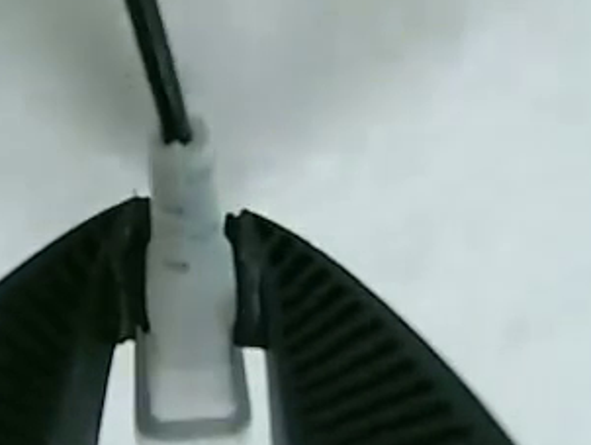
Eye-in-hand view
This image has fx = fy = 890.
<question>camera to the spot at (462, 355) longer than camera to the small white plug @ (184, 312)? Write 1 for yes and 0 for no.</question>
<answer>1</answer>
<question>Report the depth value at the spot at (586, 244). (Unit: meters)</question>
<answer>0.152 m</answer>
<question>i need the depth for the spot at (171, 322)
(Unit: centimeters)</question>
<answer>11.8 cm</answer>
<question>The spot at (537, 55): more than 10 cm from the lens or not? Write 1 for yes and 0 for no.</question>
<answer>1</answer>
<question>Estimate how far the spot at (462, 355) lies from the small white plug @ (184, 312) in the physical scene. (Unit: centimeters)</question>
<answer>6.1 cm</answer>
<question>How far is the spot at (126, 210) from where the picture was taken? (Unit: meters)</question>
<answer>0.125 m</answer>
